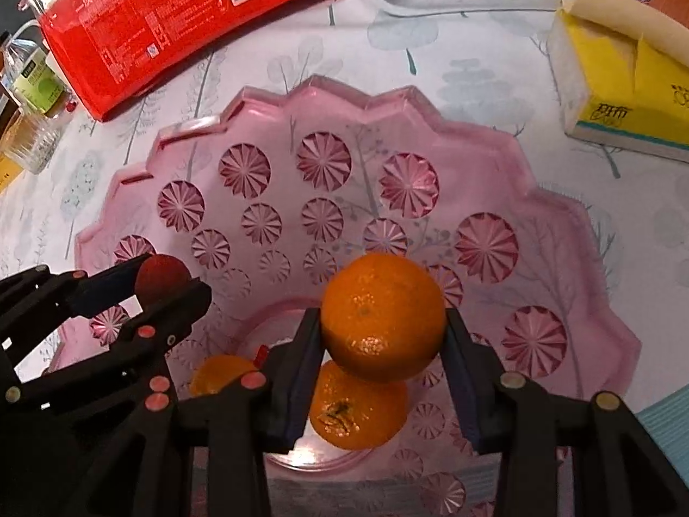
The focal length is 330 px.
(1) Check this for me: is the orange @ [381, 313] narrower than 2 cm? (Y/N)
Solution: N.
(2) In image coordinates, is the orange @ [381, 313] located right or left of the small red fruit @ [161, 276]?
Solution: right
